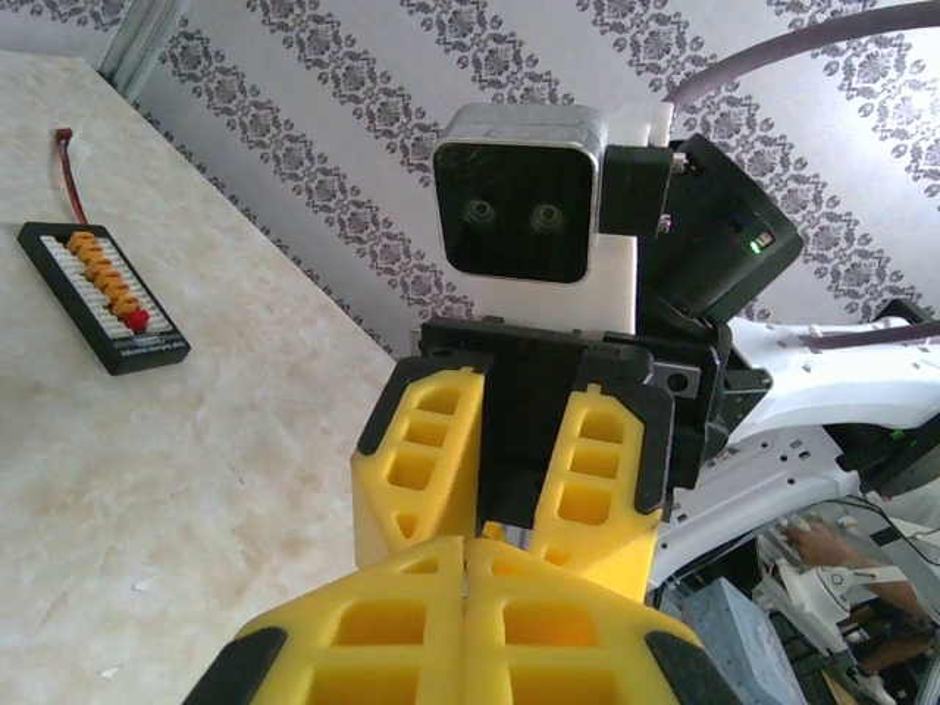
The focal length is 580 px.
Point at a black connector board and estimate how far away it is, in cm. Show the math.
Location: (125, 351)
Endpoints: (52, 224), (154, 366)
Size in pixels = √((154 − 52)² + (366 − 224)²) = 175 px
Real size ≈ 14.4 cm
Distance = focal length × real size / size in pixels = 580 × 14.4 / 175 = 47.7 cm
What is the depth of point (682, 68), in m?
0.636
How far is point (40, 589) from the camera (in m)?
0.314
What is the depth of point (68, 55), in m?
0.675
